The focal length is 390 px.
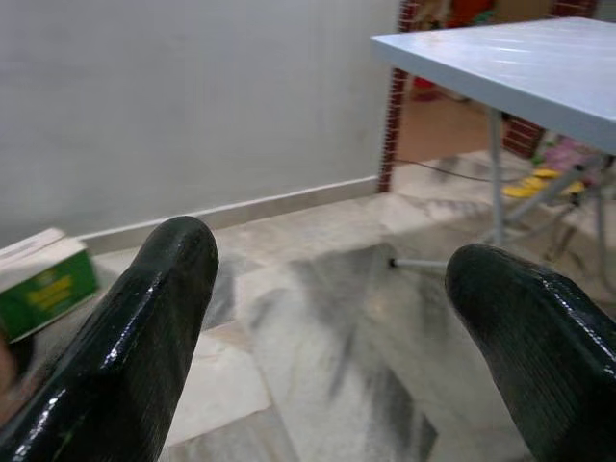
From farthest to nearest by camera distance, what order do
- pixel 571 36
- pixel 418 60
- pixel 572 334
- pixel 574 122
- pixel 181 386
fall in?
pixel 571 36 > pixel 418 60 > pixel 574 122 > pixel 181 386 > pixel 572 334

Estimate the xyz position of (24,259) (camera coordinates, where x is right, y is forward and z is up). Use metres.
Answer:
(-0.793, 1.099, -0.080)

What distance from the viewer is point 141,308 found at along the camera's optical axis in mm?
65

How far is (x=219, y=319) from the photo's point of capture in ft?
3.827

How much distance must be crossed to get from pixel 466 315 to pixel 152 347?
73 millimetres

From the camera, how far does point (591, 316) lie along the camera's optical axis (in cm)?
6.6

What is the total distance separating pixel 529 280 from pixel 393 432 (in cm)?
95.4

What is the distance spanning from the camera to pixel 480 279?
0.093m

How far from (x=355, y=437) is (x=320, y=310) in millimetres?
388

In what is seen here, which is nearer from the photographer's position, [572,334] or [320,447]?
[572,334]

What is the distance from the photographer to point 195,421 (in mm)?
923

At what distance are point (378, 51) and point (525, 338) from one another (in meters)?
0.999

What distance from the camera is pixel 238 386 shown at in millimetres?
991

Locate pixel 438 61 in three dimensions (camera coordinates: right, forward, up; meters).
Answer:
(0.265, 0.777, 0.340)

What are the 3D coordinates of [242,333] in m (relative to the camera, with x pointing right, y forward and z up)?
(-0.185, 1.123, -0.295)

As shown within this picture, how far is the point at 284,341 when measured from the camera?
1.101 metres

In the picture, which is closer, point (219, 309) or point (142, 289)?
point (142, 289)

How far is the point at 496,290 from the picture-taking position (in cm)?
8.5

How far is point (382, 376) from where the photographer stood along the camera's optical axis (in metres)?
1.010

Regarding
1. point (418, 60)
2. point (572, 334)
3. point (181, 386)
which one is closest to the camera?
point (572, 334)

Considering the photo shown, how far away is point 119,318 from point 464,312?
7.9 centimetres

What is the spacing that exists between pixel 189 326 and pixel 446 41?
3.387ft

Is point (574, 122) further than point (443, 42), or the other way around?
point (443, 42)
